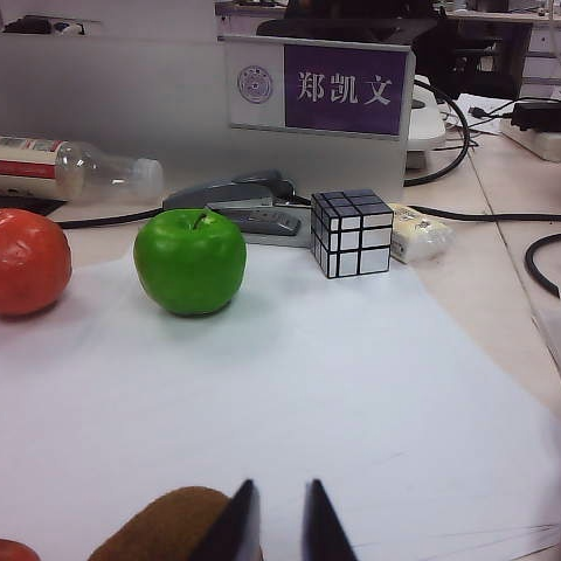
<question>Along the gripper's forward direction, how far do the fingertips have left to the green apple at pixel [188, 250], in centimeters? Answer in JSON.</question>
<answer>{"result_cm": 26.0}</answer>
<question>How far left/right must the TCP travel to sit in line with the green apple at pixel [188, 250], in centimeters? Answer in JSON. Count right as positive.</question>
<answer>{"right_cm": -9.5}</answer>
